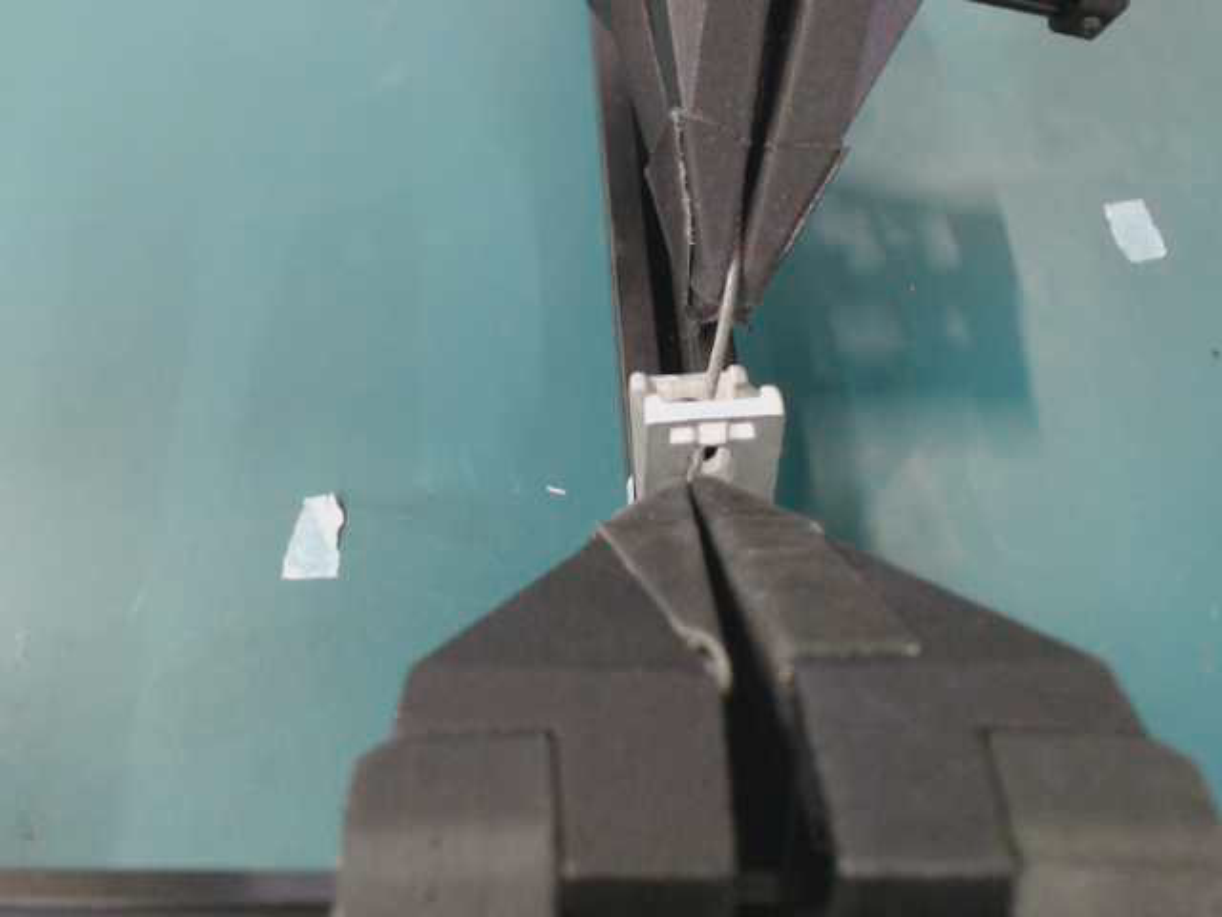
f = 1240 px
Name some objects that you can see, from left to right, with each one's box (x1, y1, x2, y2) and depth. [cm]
white tape piece: [283, 493, 346, 581], 23.3 cm
black metal rail: [592, 17, 712, 390], 21.2 cm
white plastic clip: [630, 365, 785, 501], 17.2 cm
white tape piece: [1104, 199, 1169, 264], 27.4 cm

